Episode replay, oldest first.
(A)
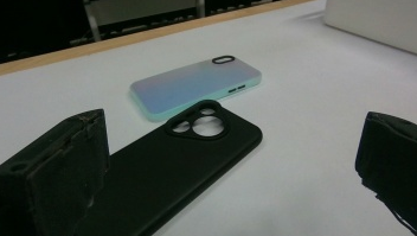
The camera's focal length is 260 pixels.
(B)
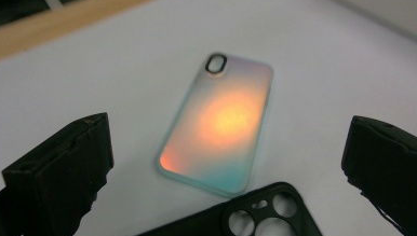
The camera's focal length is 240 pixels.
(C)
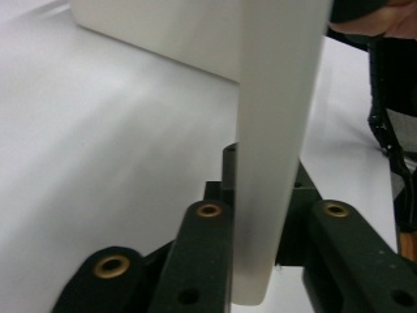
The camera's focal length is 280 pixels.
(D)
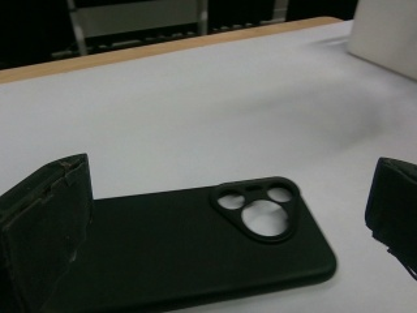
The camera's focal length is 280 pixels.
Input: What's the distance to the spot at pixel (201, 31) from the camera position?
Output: Approximately 70.6 inches.
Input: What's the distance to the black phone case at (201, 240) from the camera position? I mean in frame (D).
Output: Approximately 6.6 inches.
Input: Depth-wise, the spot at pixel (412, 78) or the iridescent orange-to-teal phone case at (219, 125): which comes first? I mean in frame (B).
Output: The iridescent orange-to-teal phone case at (219, 125).
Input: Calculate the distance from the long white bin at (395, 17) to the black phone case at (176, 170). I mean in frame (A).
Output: Approximately 14.8 inches.
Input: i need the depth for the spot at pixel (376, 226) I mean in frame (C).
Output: Approximately 8.9 inches.
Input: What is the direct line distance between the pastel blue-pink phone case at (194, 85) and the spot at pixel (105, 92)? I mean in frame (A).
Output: Approximately 4.2 inches.
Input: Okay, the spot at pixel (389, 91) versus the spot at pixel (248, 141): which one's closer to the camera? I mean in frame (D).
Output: The spot at pixel (248, 141).
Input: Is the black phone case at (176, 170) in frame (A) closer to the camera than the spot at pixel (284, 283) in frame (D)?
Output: No.
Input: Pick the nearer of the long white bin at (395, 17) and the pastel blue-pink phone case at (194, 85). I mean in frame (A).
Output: The pastel blue-pink phone case.
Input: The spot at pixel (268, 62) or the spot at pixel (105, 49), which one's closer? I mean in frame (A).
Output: The spot at pixel (268, 62).
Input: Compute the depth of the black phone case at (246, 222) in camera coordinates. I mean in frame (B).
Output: Approximately 6.5 inches.
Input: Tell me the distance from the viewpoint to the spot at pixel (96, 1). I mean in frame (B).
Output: Approximately 13.8 inches.
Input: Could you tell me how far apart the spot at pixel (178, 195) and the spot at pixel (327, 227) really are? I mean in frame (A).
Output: Approximately 4.0 inches.
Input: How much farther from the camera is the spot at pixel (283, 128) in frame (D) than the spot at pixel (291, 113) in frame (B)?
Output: 1.9 inches.
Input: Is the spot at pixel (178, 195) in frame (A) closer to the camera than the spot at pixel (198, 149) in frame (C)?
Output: Yes.
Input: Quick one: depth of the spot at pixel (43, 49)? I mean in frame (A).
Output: Approximately 62.6 inches.
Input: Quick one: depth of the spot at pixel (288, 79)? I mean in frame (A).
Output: Approximately 12.5 inches.
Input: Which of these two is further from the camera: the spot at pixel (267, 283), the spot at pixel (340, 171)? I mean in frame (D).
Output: The spot at pixel (340, 171).
